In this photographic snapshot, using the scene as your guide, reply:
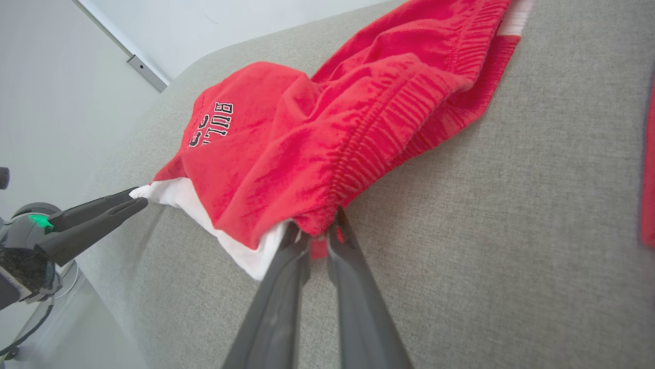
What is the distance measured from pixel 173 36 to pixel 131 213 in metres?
0.84

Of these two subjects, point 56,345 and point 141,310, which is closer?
point 141,310

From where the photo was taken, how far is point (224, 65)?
1.320 feet

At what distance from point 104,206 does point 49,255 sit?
0.07 m

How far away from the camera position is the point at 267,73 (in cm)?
20.5

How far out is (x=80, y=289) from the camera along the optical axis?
2.939 feet

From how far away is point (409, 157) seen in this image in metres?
0.15

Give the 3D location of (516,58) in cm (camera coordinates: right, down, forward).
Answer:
(12.2, -8.0, 15.6)

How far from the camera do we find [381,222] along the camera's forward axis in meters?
0.14

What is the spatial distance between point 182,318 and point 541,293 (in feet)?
0.70

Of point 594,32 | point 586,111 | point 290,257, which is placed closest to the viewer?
point 290,257

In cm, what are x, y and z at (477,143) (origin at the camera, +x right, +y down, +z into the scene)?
(8.3, -2.2, 13.6)

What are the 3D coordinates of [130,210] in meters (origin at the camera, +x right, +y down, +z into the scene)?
(-0.177, 0.024, 0.224)

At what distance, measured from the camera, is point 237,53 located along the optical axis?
1.375ft

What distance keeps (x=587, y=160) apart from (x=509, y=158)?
0.101ft

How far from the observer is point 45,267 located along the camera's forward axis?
0.601 feet

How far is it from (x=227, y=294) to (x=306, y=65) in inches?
8.96

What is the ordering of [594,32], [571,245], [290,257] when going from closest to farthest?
[290,257]
[571,245]
[594,32]

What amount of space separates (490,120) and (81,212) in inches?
13.60

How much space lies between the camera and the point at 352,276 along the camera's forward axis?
0.07 metres

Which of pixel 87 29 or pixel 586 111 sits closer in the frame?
pixel 586 111

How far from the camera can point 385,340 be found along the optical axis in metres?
0.05

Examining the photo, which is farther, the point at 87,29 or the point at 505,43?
the point at 87,29
